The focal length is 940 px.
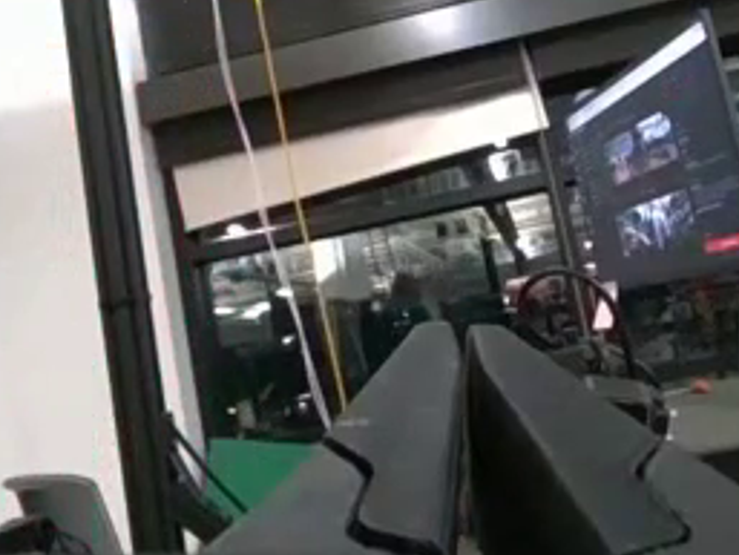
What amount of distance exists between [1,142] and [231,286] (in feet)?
3.262

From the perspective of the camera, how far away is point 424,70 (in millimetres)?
3493

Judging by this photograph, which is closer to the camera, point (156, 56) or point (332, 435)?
point (332, 435)

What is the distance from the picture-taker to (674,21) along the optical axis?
338.2cm

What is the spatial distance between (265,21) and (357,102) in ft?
1.553

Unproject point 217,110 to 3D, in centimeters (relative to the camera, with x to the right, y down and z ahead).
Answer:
(-58.8, -65.0, 359.2)

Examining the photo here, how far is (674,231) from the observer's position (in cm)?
128.2

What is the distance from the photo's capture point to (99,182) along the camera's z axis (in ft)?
2.653

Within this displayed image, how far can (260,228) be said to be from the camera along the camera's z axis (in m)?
3.584

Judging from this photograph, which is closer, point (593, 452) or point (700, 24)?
point (593, 452)

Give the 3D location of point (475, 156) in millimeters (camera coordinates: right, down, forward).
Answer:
(402, -460, 3497)

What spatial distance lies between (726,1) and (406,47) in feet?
3.906

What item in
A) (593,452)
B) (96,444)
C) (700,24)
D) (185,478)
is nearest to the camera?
(593,452)

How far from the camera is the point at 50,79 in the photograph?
10.953 feet

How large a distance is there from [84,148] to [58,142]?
2666 mm

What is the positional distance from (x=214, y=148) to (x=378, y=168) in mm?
644

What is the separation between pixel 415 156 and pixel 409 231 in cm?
28.4

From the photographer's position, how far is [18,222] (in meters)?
3.075

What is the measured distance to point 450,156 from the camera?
349.6cm

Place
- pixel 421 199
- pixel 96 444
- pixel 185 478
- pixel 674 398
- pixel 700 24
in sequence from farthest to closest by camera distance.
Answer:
pixel 421 199 → pixel 96 444 → pixel 674 398 → pixel 700 24 → pixel 185 478

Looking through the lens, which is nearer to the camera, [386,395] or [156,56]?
[386,395]

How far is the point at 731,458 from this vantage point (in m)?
1.043

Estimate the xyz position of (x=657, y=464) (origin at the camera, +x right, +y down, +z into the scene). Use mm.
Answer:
(22, 14, 71)
